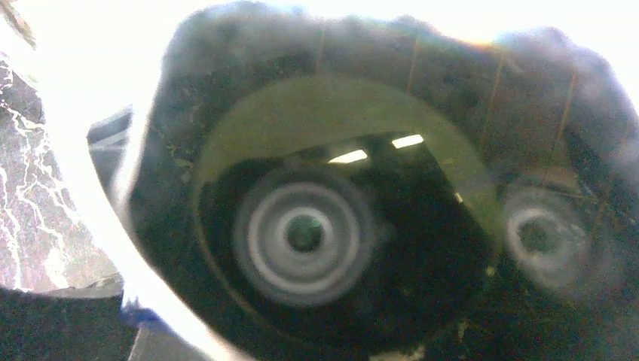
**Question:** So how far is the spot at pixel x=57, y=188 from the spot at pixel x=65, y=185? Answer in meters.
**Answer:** 0.007

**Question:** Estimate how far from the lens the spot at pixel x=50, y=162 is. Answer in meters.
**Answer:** 0.312

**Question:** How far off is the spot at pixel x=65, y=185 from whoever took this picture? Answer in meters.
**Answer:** 0.309

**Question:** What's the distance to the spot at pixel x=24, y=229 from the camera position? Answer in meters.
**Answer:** 0.298

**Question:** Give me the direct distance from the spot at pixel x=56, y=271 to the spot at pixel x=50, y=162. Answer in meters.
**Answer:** 0.104

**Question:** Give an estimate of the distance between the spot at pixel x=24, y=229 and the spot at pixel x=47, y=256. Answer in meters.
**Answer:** 0.034

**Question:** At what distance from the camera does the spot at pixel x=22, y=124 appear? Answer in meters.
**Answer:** 0.318

